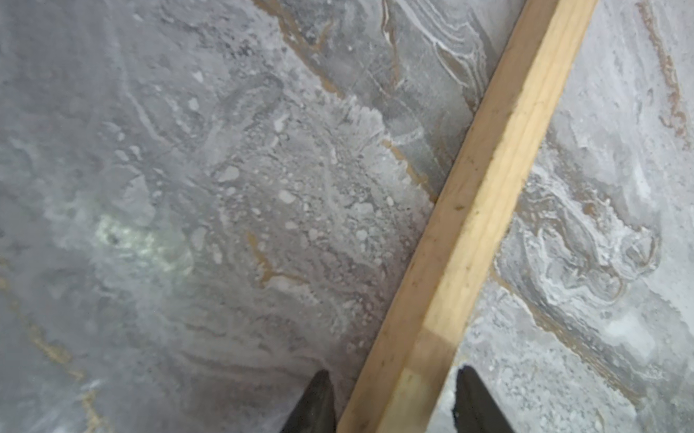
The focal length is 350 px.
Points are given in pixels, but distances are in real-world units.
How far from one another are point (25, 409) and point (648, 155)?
0.738 ft

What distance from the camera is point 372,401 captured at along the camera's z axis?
10.0cm

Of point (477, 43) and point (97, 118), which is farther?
point (477, 43)

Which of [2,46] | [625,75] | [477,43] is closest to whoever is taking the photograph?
[2,46]

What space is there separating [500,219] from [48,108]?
11.6 cm

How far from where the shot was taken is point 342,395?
0.11 m

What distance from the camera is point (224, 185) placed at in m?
0.10

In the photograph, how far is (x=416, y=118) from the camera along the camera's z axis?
0.11 meters

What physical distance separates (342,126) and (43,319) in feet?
0.27

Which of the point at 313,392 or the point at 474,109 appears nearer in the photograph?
the point at 313,392

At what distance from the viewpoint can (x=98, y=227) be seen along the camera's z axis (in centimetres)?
9.2

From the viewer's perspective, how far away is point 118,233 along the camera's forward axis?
9.3 centimetres

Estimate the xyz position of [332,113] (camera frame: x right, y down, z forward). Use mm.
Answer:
(-4, -29, 104)

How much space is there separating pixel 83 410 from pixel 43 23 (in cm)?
8.4

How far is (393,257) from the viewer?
11.2 centimetres

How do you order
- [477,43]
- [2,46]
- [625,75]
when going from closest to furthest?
[2,46]
[477,43]
[625,75]

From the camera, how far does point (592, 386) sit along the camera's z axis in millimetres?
141

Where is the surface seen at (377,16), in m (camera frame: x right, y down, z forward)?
(0.010, -0.058, 0.105)

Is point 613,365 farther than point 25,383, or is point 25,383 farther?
point 613,365

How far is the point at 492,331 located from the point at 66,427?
121 mm

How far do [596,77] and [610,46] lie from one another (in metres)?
0.02

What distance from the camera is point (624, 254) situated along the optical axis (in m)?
0.14

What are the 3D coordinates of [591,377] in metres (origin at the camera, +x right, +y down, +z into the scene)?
(0.104, 0.064, 0.141)
